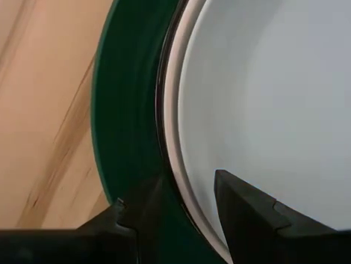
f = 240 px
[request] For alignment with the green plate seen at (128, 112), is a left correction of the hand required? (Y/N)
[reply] Y.
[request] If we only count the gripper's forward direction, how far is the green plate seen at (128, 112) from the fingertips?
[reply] ~2.8 cm.
